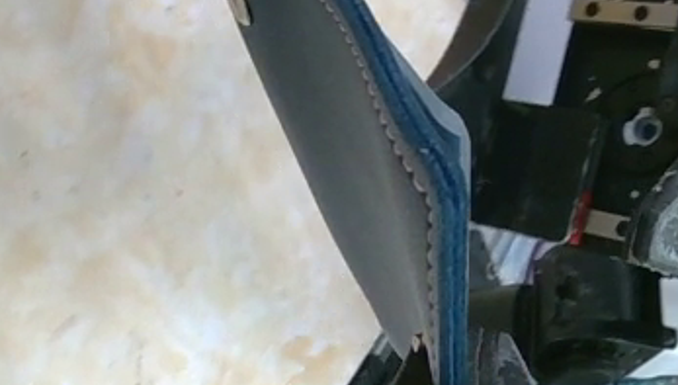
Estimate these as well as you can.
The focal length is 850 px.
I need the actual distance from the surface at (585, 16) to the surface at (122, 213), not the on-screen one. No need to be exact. about 204 mm
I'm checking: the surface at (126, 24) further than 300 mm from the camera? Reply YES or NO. YES
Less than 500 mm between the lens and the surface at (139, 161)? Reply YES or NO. YES
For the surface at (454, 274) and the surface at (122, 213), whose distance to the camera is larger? the surface at (122, 213)
